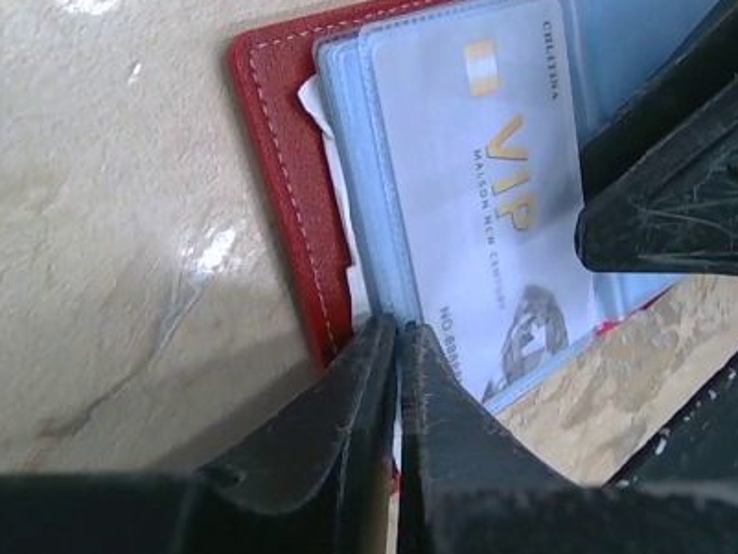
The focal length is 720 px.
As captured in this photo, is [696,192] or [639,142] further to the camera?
[639,142]

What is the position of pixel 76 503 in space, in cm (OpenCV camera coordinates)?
(-1.3, 1.0, 3.4)

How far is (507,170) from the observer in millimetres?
156

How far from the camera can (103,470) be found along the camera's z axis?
0.129m

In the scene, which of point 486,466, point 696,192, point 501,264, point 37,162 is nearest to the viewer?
point 486,466

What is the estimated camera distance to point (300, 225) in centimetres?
13.8

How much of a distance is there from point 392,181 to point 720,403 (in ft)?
0.578

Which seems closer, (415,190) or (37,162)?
(37,162)

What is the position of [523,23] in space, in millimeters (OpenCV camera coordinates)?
(34, -57, 153)

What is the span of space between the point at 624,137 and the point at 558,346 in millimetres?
54

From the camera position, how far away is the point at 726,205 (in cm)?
13.9

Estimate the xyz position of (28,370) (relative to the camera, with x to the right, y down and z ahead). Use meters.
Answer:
(-0.053, 0.014, 0.119)

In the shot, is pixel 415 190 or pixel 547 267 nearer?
pixel 415 190

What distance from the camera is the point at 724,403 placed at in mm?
253

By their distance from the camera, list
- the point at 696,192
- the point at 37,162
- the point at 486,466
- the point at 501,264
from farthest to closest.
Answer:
the point at 501,264, the point at 696,192, the point at 37,162, the point at 486,466

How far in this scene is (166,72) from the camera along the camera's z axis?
4.80 inches

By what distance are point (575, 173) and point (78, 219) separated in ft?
0.361

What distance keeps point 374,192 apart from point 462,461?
7.0cm

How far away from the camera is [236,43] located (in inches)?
4.93

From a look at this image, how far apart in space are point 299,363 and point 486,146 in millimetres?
60

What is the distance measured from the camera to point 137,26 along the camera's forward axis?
0.387 feet

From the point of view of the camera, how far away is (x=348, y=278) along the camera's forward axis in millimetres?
145

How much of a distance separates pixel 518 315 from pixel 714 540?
0.136 metres
